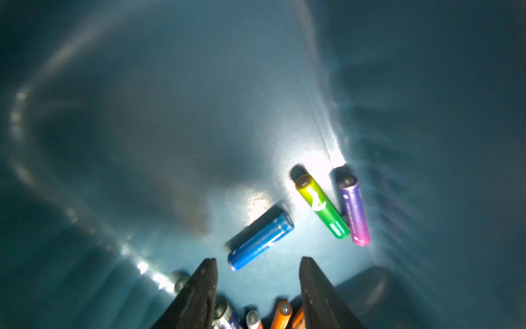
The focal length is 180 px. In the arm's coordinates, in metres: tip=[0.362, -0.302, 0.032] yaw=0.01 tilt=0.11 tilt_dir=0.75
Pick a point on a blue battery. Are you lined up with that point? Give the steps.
Blue battery: at (280, 226)
Where the gripper would land: (259, 248)
Error right in the image: about 0.012 m
Error up in the image: about 0.013 m
Image right, in the arm's axes = (cos(yaw), sin(yaw)) = (cos(0.01), sin(0.01)) = (1.000, 0.010)
Image up, in the arm's axes = (-sin(yaw), cos(yaw)) = (-0.010, 1.000)
Move = error right * image right + error up * image up = 0.012 * (1.000, 0.010) + 0.013 * (-0.010, 1.000) = (0.012, 0.013) m
New position = tip + move = (0.362, -0.302) + (0.012, 0.013) = (0.374, -0.289) m
Distance to move = sqrt(0.012^2 + 0.013^2) = 0.018 m
Lined up (within 0.02 m)? 0.018 < 0.02, so yes
